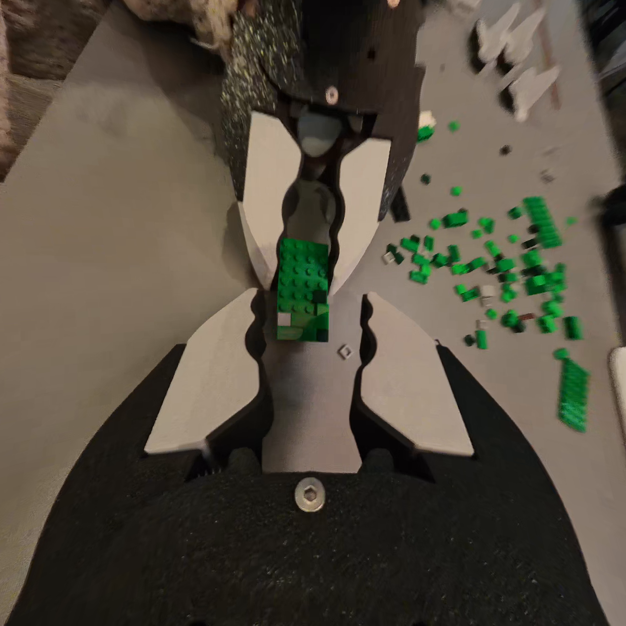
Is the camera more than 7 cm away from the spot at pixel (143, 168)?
yes
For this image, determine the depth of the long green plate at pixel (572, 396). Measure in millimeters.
254 mm
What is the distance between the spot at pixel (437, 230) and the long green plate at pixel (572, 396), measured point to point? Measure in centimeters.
20.8 cm
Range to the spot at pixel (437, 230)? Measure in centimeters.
24.8 cm
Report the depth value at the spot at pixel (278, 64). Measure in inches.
4.5 in
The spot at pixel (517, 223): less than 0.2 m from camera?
no
